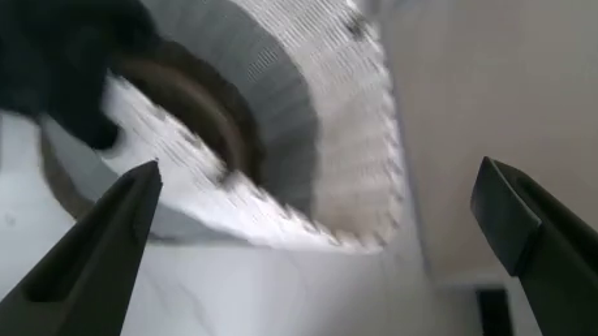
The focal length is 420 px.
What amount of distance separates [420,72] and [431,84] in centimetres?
5.3

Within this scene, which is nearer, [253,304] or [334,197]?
[334,197]

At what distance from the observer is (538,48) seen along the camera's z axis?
0.946 m

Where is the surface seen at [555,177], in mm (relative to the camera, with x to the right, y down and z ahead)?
(543, 21, 907)

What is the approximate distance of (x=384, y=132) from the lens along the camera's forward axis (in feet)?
1.713

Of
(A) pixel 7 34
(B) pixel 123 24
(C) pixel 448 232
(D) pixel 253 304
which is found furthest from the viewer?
(C) pixel 448 232

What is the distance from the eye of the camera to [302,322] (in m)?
0.894

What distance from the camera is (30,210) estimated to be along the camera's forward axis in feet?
2.157

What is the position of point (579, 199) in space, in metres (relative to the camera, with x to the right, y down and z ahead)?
(0.570, 0.066, 0.872)

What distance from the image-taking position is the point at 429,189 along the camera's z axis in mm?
1134

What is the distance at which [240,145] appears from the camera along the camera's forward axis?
0.748m

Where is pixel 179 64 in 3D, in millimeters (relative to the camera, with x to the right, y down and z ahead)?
(-200, -172, 705)

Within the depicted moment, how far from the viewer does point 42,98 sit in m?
0.293

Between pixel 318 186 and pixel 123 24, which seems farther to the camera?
pixel 318 186

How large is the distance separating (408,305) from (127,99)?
3.101ft

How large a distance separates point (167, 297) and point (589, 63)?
0.945 m

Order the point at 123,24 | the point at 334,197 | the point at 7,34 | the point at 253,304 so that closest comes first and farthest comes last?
1. the point at 7,34
2. the point at 123,24
3. the point at 334,197
4. the point at 253,304

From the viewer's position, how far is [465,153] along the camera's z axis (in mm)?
1063

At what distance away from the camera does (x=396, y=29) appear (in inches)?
48.64

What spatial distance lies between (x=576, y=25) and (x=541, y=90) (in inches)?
5.55

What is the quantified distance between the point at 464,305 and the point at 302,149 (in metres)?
0.816

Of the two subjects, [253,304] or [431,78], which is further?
[431,78]

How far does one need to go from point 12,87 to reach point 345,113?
0.397m
